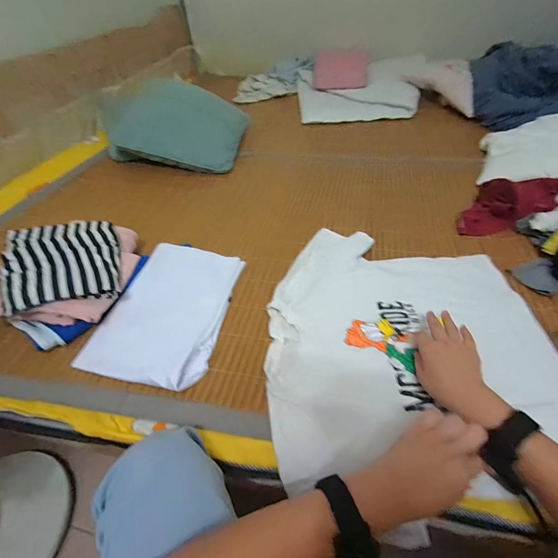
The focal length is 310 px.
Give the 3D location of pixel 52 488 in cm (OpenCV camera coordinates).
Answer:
(-50.5, 46.8, 69.3)

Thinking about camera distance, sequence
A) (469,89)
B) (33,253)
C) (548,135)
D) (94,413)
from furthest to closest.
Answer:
(469,89)
(548,135)
(33,253)
(94,413)

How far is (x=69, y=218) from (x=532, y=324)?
1074 millimetres

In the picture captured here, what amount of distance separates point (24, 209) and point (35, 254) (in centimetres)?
37.7

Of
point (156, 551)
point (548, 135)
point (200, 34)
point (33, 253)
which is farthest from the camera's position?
point (200, 34)

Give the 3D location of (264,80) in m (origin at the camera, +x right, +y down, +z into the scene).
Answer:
(-0.069, -0.942, 1.461)

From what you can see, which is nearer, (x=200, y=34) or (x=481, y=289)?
(x=481, y=289)

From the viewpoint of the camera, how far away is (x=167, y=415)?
0.454 meters

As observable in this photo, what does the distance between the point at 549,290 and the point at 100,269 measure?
2.726 feet

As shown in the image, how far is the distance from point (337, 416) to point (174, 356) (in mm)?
267

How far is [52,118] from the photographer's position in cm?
100.3

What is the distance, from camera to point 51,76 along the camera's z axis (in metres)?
1.016

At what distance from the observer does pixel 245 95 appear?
1424mm

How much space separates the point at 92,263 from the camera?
0.580 meters

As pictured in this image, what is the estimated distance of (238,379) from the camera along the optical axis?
48.9cm

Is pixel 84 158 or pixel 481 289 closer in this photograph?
pixel 481 289

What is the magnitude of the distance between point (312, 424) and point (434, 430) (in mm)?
160

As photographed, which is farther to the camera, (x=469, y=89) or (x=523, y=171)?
(x=469, y=89)

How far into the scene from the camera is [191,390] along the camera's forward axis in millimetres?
474

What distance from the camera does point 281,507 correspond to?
0.988ft

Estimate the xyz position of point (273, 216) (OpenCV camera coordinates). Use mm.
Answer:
(-14, -167, 822)

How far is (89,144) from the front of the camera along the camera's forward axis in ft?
3.389

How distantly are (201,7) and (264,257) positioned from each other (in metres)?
1.693
